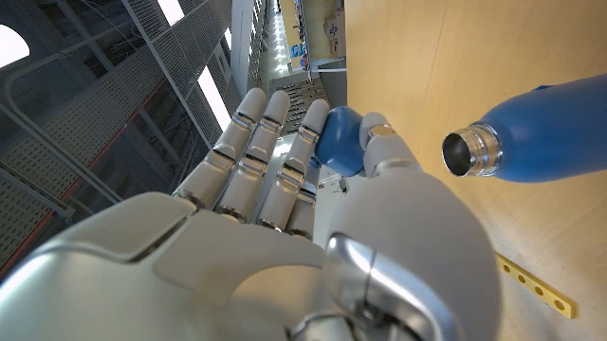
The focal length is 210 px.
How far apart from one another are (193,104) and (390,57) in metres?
2.69

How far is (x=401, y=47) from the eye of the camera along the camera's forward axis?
70.0cm

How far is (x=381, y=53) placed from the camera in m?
0.86

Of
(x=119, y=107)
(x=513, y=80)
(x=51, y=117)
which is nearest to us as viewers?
(x=513, y=80)

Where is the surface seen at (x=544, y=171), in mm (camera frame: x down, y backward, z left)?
(-2, -152, -178)

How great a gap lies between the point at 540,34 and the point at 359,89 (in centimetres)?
99.4

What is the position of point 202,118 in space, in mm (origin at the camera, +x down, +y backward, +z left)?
(-736, -2946, 1359)

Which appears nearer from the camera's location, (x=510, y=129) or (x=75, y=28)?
(x=510, y=129)

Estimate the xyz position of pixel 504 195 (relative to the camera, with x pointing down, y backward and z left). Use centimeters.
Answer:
(3.6, -41.0, -40.0)

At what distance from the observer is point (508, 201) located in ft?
1.31

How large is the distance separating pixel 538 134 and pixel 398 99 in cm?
71.6

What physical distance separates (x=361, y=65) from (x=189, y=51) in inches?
114.43

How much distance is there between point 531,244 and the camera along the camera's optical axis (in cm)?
37.0

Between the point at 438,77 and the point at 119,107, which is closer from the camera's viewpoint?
the point at 438,77

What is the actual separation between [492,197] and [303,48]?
14.070 feet

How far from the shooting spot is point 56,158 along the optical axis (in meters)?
1.44

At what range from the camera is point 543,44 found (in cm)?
30.5

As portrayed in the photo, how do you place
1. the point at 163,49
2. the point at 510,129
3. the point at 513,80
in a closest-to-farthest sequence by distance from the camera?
the point at 510,129
the point at 513,80
the point at 163,49

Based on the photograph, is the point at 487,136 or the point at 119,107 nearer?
the point at 487,136

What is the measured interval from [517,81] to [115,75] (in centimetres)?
289.3

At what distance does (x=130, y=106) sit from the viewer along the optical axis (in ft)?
7.14

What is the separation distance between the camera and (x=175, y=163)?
135.47 inches

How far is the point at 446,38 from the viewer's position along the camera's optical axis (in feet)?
1.63
